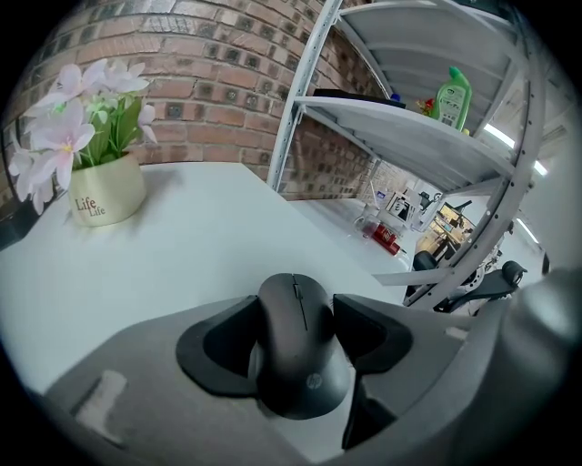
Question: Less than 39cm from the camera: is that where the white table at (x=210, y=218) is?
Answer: Yes

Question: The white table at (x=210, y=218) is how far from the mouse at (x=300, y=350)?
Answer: 18.2cm

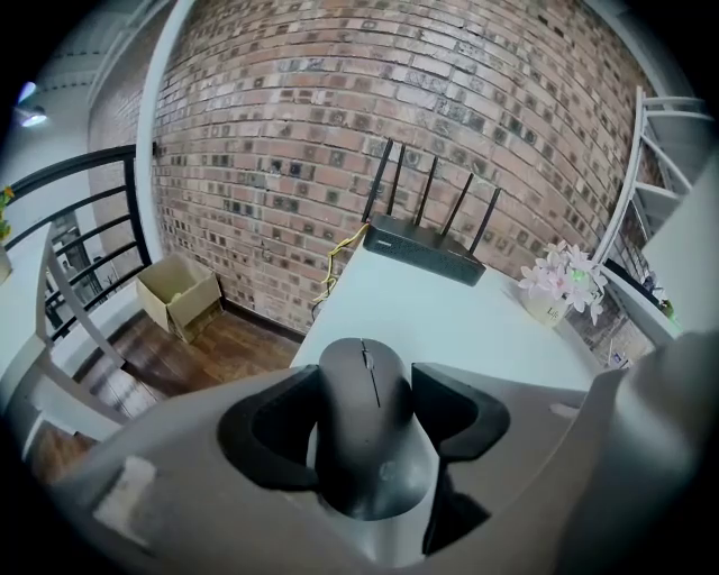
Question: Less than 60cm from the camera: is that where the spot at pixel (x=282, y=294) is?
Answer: No

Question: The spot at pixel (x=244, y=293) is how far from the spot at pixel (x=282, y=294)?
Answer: 27.6cm

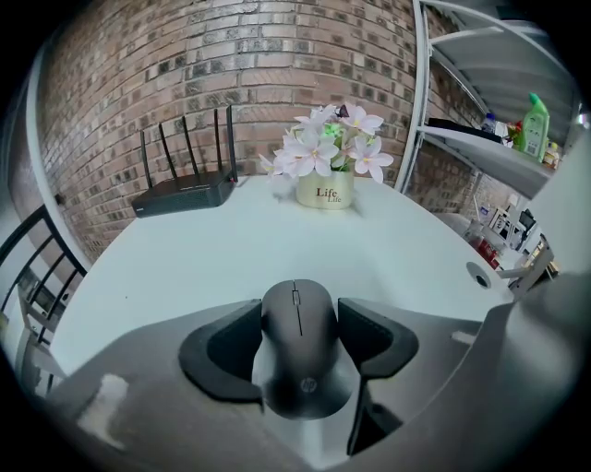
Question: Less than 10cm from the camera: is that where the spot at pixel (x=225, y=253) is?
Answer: No

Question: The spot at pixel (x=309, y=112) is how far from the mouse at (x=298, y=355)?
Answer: 57.3cm

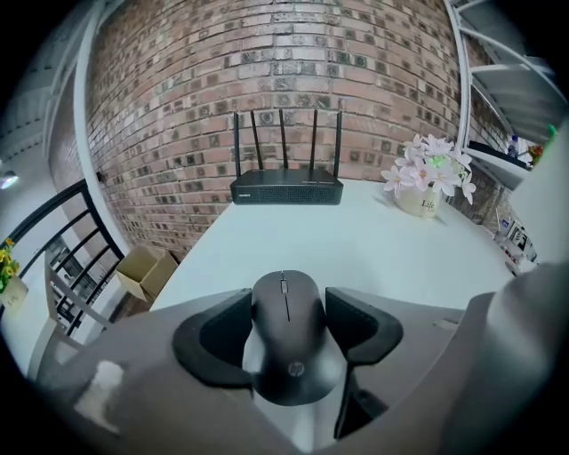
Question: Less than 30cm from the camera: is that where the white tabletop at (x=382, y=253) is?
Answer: Yes

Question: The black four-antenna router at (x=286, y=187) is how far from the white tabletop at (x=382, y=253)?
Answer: 21.1cm

